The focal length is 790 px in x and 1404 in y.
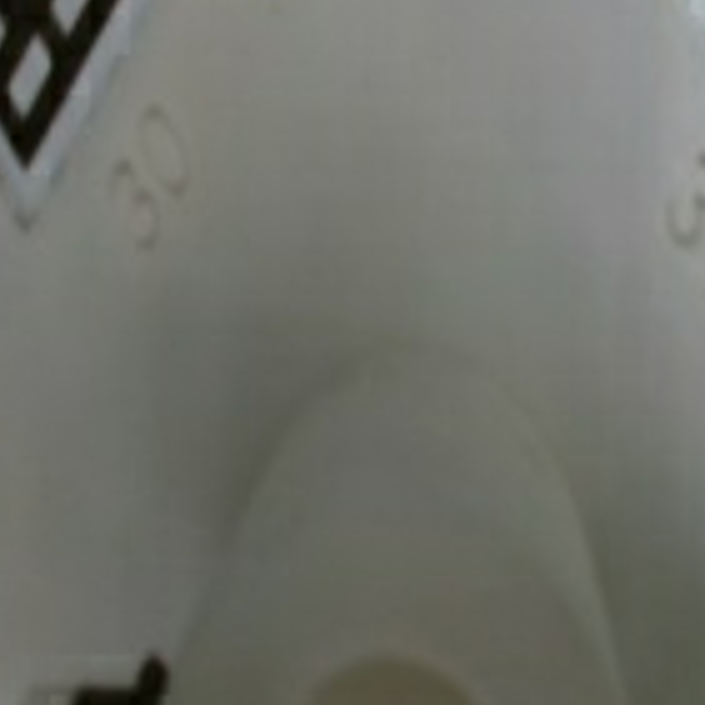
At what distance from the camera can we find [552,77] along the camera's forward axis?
0.265 feet

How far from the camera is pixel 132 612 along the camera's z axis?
95 millimetres

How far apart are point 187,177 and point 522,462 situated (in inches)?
1.59

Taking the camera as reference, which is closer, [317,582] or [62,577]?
[317,582]

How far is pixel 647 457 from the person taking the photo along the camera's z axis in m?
0.084

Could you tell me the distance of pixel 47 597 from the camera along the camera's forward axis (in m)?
0.097

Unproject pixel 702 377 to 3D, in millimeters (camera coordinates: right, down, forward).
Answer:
(38, 2, 82)

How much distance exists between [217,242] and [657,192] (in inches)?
1.87

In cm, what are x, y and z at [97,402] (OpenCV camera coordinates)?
(-2.9, 0.3, 9.3)

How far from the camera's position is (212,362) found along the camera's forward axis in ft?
0.297

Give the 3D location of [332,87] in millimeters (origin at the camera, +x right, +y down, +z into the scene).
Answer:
(-2, -16, 85)

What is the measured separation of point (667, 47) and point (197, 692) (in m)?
0.057

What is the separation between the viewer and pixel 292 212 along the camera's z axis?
87 mm

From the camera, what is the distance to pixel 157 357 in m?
0.091

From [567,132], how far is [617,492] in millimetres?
23

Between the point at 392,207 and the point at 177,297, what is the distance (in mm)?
25

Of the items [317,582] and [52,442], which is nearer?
[317,582]

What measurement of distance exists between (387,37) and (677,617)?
4.8 cm

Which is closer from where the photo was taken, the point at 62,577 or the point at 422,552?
the point at 422,552

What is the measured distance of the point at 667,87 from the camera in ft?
0.260

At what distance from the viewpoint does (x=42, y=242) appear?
9.2cm
